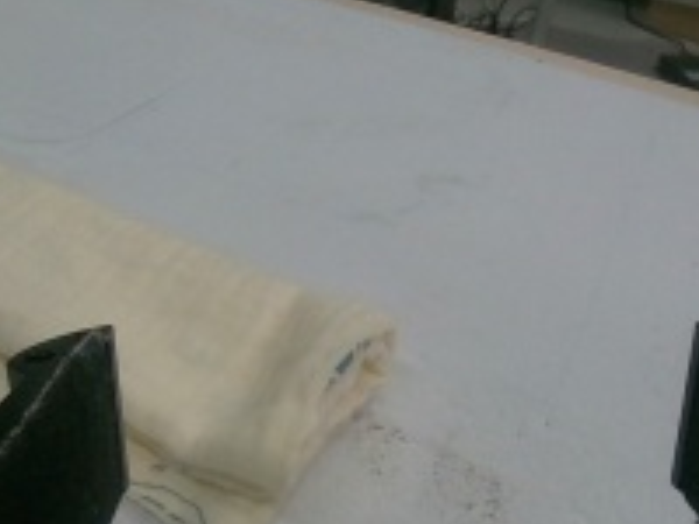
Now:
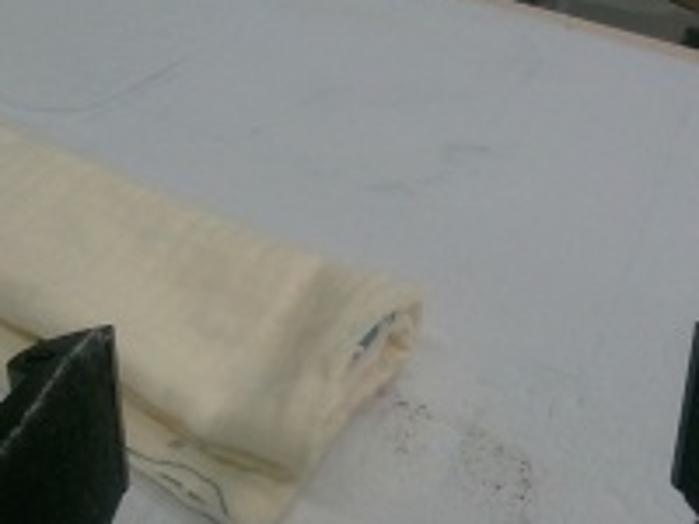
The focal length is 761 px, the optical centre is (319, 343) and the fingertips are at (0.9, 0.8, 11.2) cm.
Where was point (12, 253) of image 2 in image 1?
out of view
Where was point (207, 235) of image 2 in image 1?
[189, 265]
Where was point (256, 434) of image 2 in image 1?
[236, 457]
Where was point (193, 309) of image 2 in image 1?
[176, 336]
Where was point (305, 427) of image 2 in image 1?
[284, 450]
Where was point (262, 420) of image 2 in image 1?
[242, 444]
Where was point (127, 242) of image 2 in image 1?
[112, 272]
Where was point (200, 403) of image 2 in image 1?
[182, 427]
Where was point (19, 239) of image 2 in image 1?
[6, 269]
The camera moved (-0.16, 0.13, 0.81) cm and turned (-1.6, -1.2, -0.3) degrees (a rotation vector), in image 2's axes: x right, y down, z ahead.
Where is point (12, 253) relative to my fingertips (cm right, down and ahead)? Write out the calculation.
Match in image 1: out of view, so can't triangulate
Estimated depth: about 20.2 cm
Right of the camera = (x - centre x) * depth / focal length = (12 - 319) * 20.2 / 761 = -8.1 cm
Down from the camera = (y - centre y) * depth / focal length = (253 - 343) * 20.2 / 761 = -2.4 cm
From the fingertips = (right, down, depth) - fingertips = (-8.1, -2.4, 20.2) - (0.9, 0.8, 11.2) = (-9.0, -3.2, 9.0) cm
Would closing now pinch that exact spot? no
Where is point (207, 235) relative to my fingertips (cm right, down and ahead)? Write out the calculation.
Match in image 1: (189, 265)
Lens distortion: small
With the camera's turn undone = (189, 265) rotated by (1.6, 1.2, 0.3) degrees = (205, 243)
Parallax in y = 243 - 235 = 8 px, too small to triangulate
Estimated depth: about 22.1 cm
Right of the camera = (x - centre x) * depth / focal length = (207 - 319) * 22.1 / 761 = -3.3 cm
Down from the camera = (y - centre y) * depth / focal length = (235 - 343) * 22.1 / 761 = -3.1 cm
From the fingertips = (right, down, depth) - fingertips = (-3.3, -3.1, 22.1) - (0.9, 0.8, 11.2) = (-4.2, -3.9, 10.9) cm
Would closing now pinch that exact spot? no
